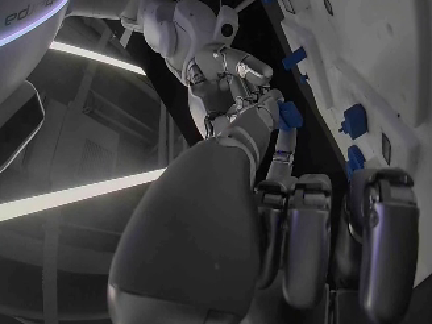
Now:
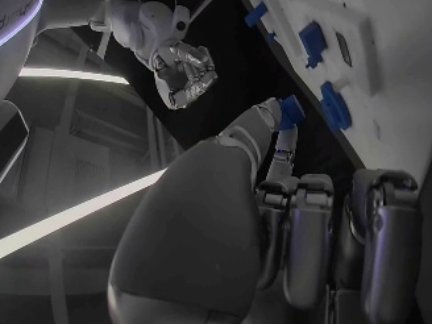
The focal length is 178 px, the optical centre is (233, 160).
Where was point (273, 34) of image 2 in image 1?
[305, 77]
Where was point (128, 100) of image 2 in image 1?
[143, 91]
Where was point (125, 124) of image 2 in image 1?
[138, 114]
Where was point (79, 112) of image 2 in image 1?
[94, 93]
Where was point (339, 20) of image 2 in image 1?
[389, 127]
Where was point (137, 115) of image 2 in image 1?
[151, 107]
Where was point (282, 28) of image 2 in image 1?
[317, 77]
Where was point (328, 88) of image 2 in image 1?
[353, 150]
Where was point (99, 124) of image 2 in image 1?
[112, 109]
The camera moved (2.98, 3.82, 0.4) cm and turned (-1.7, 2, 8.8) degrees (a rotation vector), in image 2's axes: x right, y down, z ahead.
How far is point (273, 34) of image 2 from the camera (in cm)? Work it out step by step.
Match in image 1: (305, 77)
Lens distortion: too large to triangulate
Estimated depth: about 31.0 cm
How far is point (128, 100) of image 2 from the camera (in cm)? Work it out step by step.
Match in image 1: (143, 91)
Lens distortion: too large to triangulate
Estimated depth: about 300.6 cm
